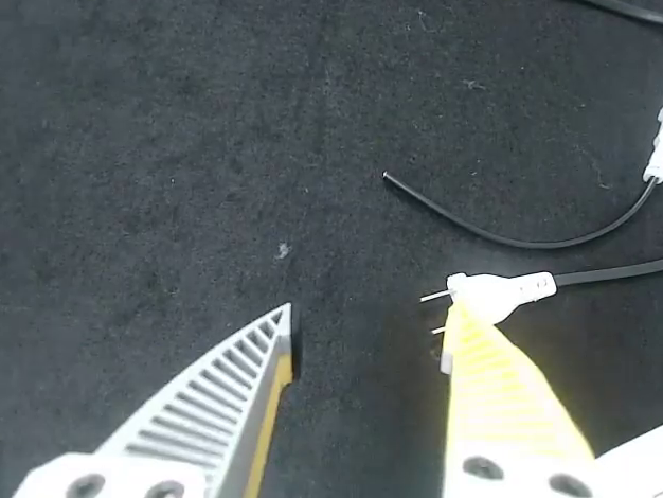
1. How far does the camera sit from the spot at <516, 273>, in inches? Digits only.
7.6
2. does the spot at <336, 384> sit further than 4 in away from the lens
True or false?
true
3. distance from the spot at <336, 384> to the spot at <55, 235>, in inches? Digits only.
5.0
4. Estimate the distance from the camera to the spot at <597, 279>. Give it in inches. Digits only.
7.5
5. is the spot at <55, 235> further away than 13 in from cam
True or false?
false
6. Is the spot at <65, 94> more distant from the camera than 4 in? True or false?
true
